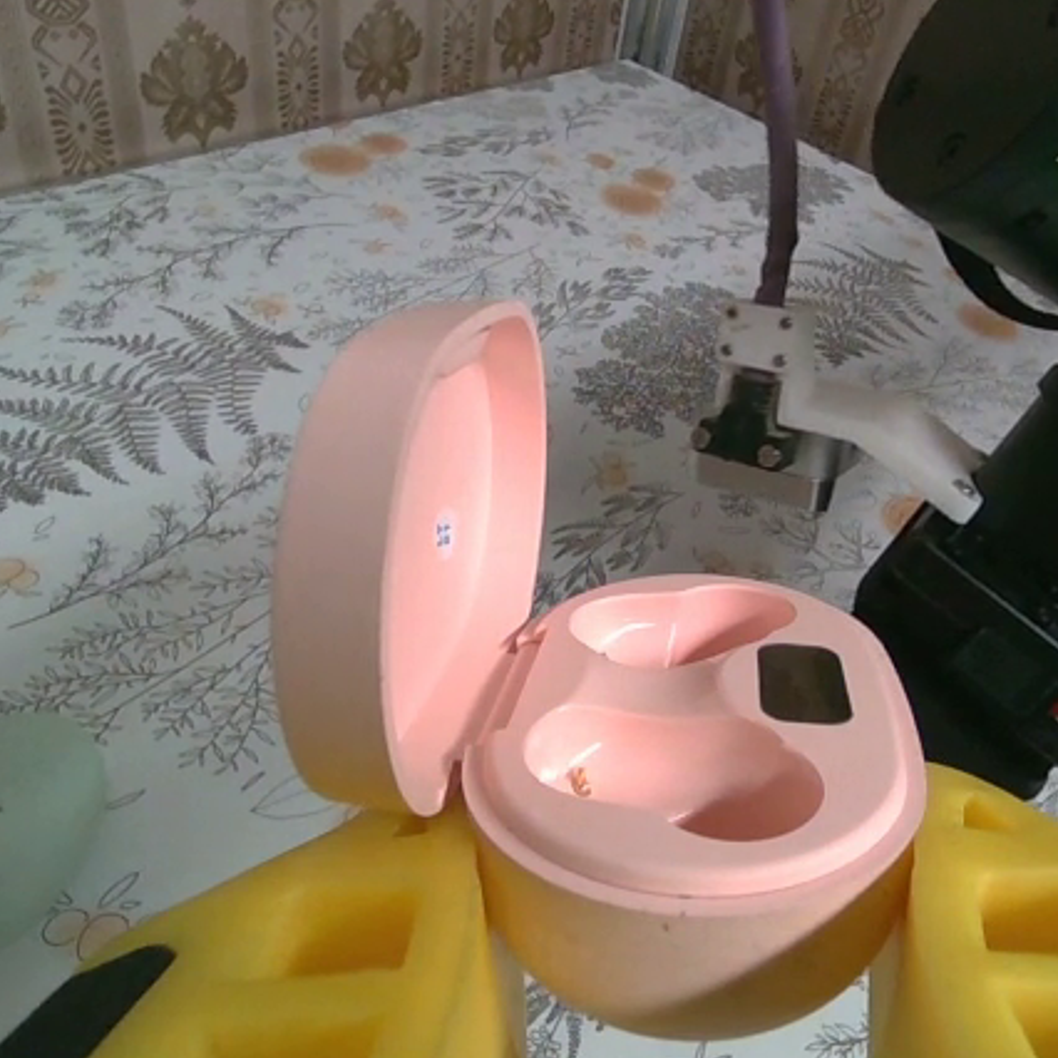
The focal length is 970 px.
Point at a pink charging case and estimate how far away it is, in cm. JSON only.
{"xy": [684, 753], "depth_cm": 8.7}
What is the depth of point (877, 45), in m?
0.766
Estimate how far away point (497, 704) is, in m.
0.091
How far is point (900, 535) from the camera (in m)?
0.239
